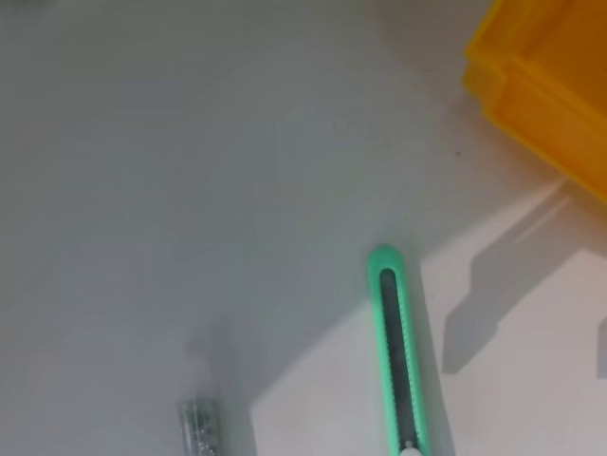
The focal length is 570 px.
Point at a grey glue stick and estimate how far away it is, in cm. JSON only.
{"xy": [199, 424], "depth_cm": 22.6}
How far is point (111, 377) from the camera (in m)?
0.237
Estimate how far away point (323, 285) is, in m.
0.241
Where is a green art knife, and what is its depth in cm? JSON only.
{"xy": [397, 362], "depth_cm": 22.9}
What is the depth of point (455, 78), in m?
0.257
